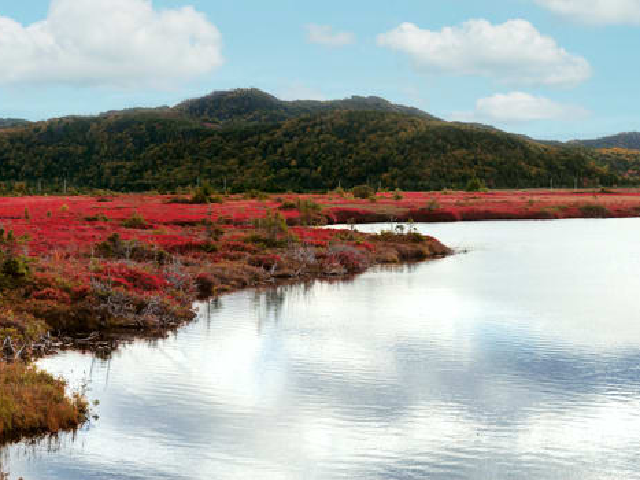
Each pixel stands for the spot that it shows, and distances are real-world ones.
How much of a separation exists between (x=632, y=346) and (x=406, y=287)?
1476 cm

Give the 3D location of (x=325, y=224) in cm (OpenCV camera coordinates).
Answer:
(59, -175, 7902)

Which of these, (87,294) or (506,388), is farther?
(87,294)

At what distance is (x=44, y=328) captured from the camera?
2272cm

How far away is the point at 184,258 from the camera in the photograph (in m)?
37.3

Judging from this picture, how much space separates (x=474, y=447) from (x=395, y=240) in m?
40.2

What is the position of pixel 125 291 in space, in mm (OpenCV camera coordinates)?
(-7225, 1909, 26089)

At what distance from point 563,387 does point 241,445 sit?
9401 mm

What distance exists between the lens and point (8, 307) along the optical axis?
22.9m

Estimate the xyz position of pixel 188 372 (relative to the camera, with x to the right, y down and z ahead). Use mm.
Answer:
(-3803, 3822, 20371)

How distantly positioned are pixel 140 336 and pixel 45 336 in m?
3.32

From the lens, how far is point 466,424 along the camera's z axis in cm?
1628

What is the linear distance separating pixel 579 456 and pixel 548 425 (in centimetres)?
168

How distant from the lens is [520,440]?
50.2ft

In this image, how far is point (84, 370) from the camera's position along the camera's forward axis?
19.9 m

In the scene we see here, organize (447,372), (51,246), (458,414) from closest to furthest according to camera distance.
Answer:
1. (458,414)
2. (447,372)
3. (51,246)

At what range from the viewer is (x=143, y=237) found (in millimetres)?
43400

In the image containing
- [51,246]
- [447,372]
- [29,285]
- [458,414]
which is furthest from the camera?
[51,246]

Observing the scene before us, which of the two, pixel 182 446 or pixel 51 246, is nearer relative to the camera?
pixel 182 446

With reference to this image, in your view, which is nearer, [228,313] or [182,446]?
[182,446]

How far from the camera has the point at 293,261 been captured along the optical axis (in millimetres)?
41565

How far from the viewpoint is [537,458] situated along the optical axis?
14.4 metres

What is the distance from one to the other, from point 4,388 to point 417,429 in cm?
904
